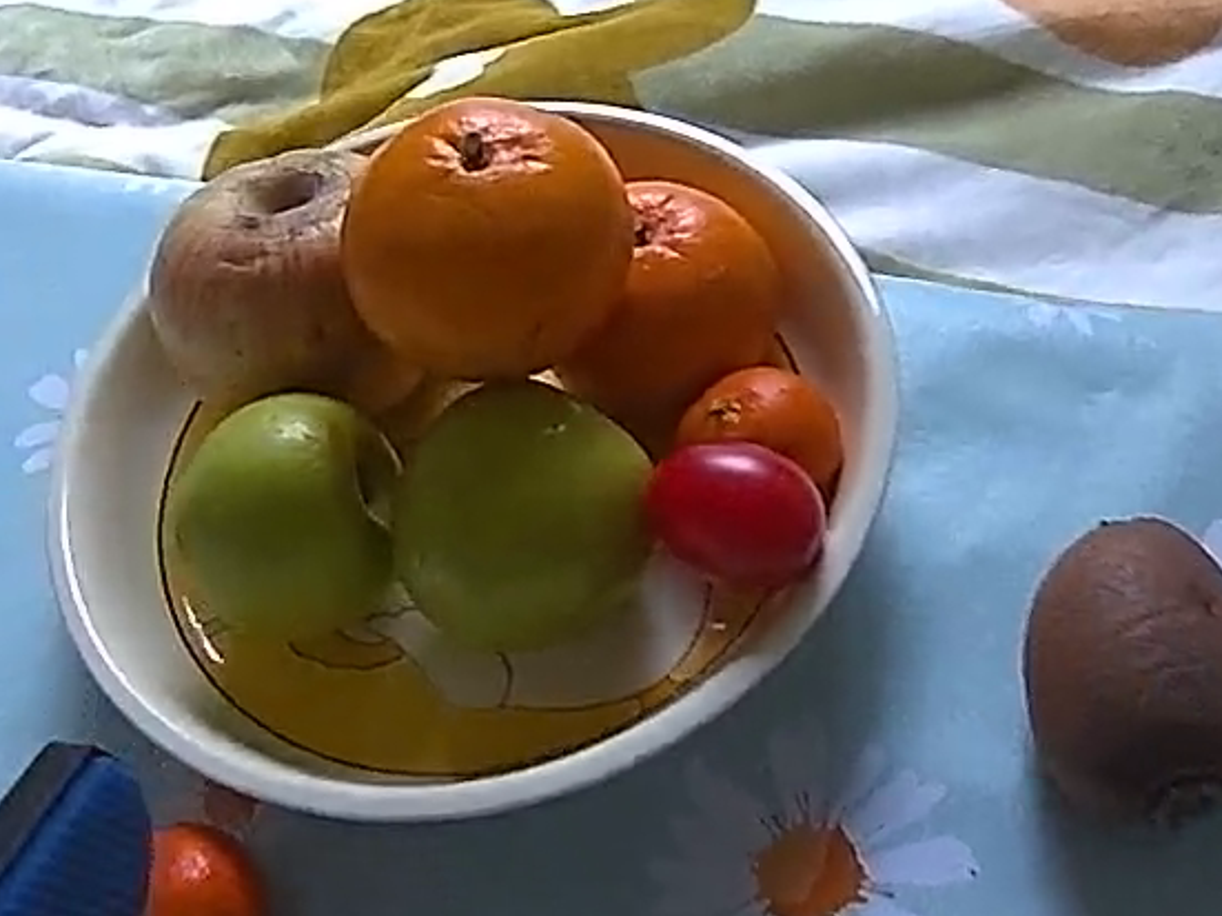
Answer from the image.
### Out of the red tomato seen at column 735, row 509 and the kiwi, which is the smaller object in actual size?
red tomato

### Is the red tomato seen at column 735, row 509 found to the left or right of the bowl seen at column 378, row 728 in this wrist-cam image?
right

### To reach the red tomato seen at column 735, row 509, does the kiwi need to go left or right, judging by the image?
left

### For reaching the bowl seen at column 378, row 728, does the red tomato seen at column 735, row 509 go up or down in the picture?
down

